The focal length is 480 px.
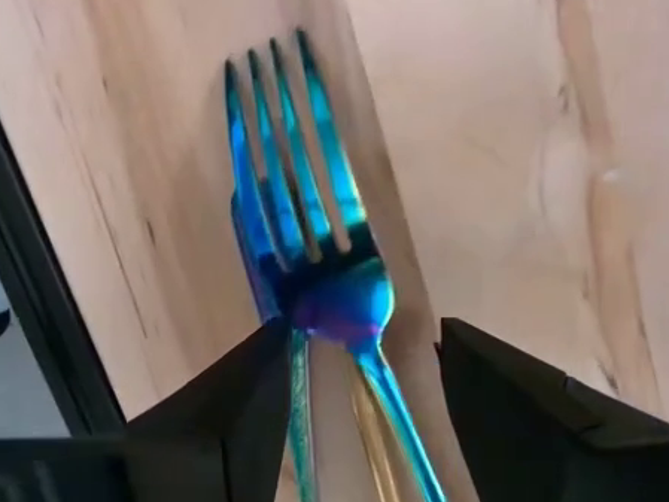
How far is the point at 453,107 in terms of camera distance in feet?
0.331

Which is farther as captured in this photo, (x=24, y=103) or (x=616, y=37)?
(x=24, y=103)

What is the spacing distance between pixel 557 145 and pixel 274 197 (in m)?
0.060

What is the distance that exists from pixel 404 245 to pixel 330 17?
52 millimetres

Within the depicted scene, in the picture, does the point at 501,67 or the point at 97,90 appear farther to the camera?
the point at 97,90

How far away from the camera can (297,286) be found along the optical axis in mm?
107

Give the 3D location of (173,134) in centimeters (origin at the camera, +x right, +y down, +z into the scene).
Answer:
(-3.9, -2.8, 11.6)

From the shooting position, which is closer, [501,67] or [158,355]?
[501,67]

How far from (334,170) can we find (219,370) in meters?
0.049

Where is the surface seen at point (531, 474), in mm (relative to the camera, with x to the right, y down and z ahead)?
(28, 32, 68)

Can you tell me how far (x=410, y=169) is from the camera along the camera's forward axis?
106 millimetres

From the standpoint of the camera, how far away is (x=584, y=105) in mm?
95

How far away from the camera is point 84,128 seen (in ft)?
0.398

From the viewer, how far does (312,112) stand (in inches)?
4.08

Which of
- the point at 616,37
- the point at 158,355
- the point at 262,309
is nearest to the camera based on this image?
the point at 616,37

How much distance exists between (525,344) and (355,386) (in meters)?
0.041

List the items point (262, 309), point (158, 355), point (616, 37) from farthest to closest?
point (158, 355), point (262, 309), point (616, 37)

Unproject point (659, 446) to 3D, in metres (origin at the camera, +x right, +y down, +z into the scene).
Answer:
(0.031, 0.019, 0.047)

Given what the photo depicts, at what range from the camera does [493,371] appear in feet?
0.256

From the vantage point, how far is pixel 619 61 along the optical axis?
9.2 cm

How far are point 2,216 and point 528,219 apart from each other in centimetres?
13.7

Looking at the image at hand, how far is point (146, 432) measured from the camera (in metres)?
0.057
